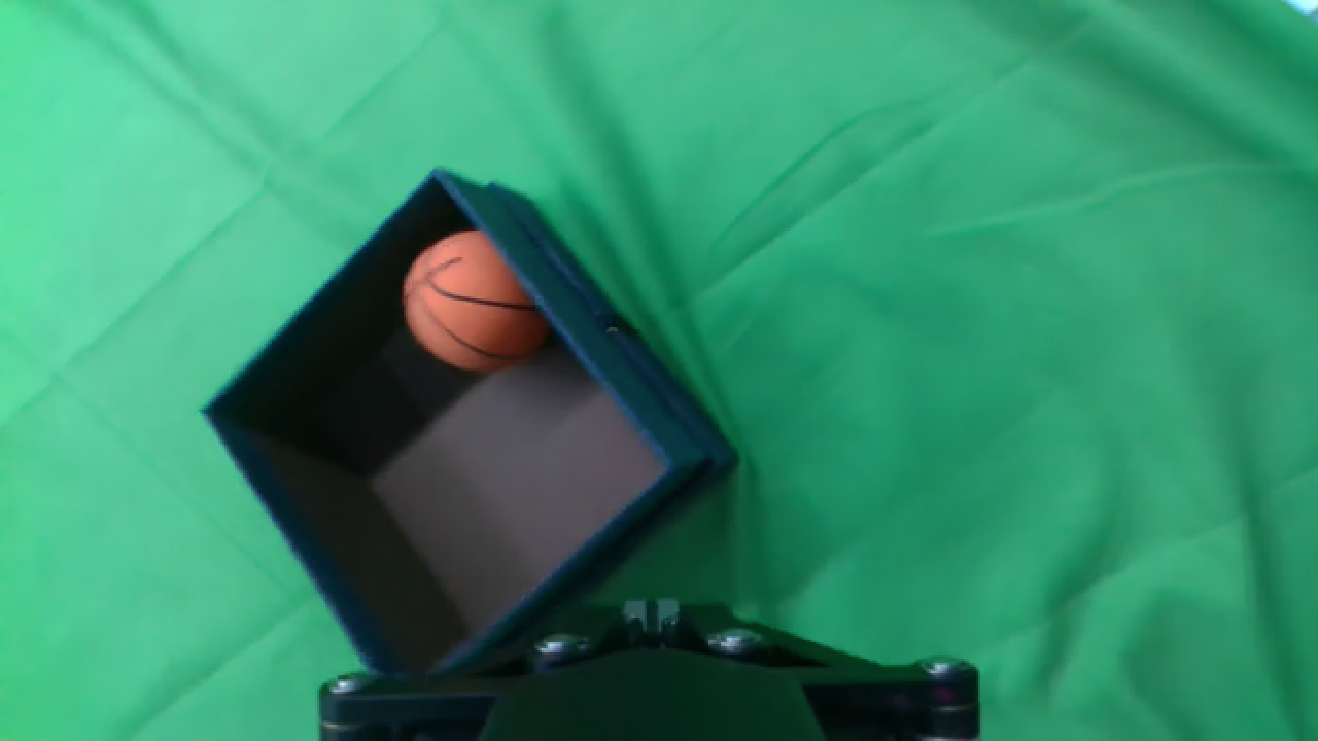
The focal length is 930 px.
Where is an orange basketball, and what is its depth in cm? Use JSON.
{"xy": [478, 326], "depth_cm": 36.6}
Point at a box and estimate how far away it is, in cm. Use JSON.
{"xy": [460, 486], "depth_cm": 42.9}
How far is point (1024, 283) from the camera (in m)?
0.358
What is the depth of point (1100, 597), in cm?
34.8
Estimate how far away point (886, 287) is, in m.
0.374
